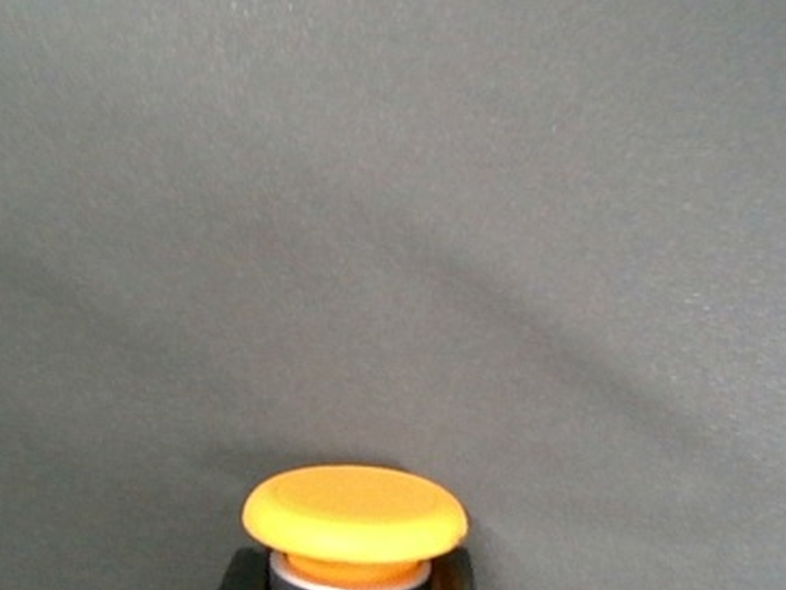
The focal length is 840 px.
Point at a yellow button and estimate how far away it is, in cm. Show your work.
Position in the image: (350, 526)
Opposite edges: (245, 526), (465, 526)
Apparent span = 465 - 245 = 220 px
True span ~ 3.9 cm
Depth = focal length * true span / apparent span = 840 * 3.9 / 220 = 14.9 cm
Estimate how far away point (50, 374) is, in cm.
17.0
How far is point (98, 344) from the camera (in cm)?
17.0
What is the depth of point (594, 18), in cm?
16.5
